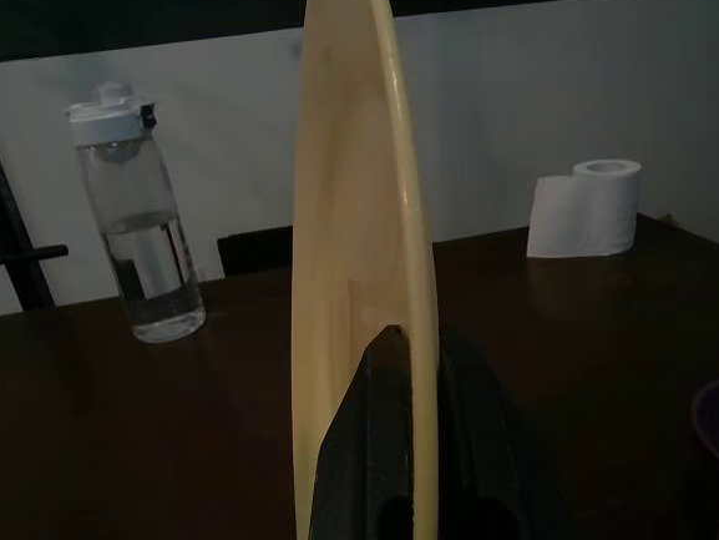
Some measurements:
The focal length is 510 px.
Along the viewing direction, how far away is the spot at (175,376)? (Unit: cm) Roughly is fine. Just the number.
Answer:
44
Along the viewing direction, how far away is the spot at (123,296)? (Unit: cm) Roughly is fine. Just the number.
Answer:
49
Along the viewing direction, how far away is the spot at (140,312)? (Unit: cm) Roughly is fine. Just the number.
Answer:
49
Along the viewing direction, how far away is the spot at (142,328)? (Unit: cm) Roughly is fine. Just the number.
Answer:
50
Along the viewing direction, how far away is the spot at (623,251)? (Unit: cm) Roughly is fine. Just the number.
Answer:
57
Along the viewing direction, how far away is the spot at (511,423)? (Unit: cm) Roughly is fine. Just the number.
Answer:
7
